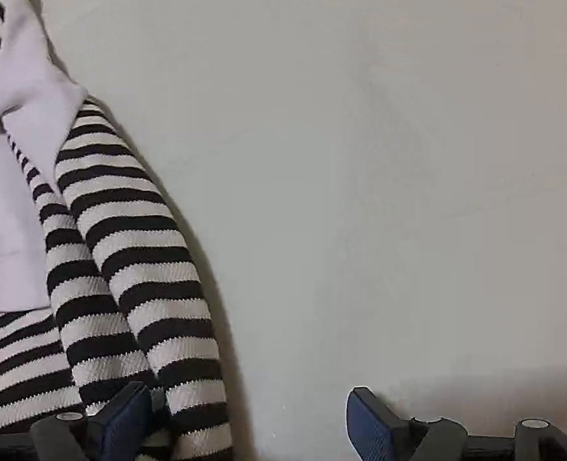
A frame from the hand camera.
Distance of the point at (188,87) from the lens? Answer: ~257 mm
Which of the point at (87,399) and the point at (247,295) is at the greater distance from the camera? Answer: The point at (247,295)
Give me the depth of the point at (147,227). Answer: ~199 mm
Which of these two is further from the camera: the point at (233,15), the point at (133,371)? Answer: The point at (233,15)
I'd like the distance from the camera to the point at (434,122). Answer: ~225 mm
